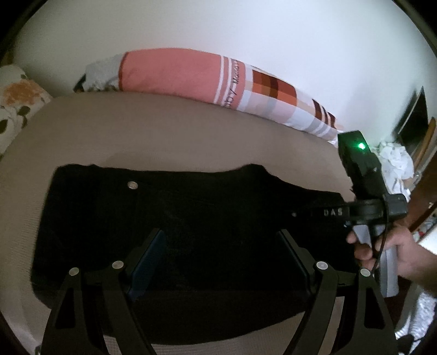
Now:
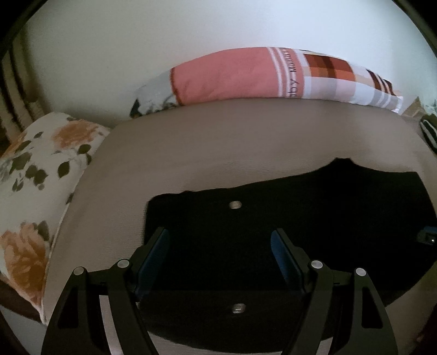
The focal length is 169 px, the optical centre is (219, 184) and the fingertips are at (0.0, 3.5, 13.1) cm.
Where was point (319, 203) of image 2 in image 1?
[222, 201]
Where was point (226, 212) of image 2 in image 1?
[124, 191]
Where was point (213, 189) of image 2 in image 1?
[119, 168]
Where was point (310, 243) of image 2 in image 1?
[213, 240]
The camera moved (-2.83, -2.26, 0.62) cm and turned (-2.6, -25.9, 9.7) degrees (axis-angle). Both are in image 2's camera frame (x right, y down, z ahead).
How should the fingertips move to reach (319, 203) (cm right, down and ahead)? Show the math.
In image 1: (222, 201)
Lens distortion: too large to triangulate
Depth by eye ≈ 19.1 cm
Right of the camera ≈ 13.1 cm
Down from the camera ≈ 2.5 cm
Offset = (right, down, depth) - fingertips = (13.1, 2.5, 19.1) - (0.0, 3.5, 13.1) = (13.1, -1.0, 6.0) cm
Between the fingers? no
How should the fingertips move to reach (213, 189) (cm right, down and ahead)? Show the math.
In image 1: (119, 168)
Lens distortion: large, but it has little effect on this depth
Corrected for the turn = (119, 168) rotated by (2.6, 25.9, -9.7) degrees = (203, 172)
Shift in y = 172 - 189 = -17 px
Pixels from centre = 172 - 184 = -12 px
Depth = (focal length · move down - pixels from centre · move ahead) / shift = (169 · (-2.26) - (-12) · 0.62) / (-17) = (-381.94 - (-7.44)) / (-17) = -374.5 / (-17) = 22.0 cm
Right of the camera = (x - centre x) · depth / focal length = (213 - 219) · 22.0 / 169 = -0.8 cm
Down from the camera = (y - centre y) · depth / focal length = (189 - 184) · 22.0 / 169 = 0.7 cm
Offset = (right, down, depth) - fingertips = (-0.8, 0.7, 22.0) - (0.0, 3.5, 13.1) = (-0.8, -2.8, 8.9) cm
Between the fingers? no
